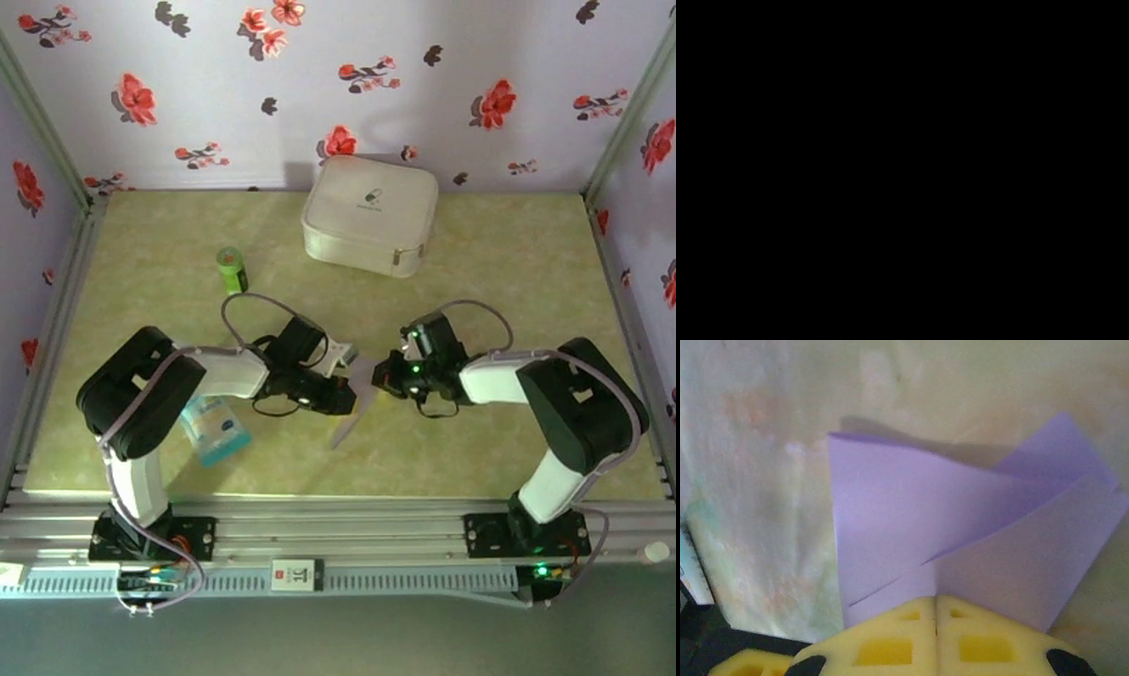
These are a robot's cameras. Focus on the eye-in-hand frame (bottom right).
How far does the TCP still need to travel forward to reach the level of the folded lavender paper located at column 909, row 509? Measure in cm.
1.3 cm
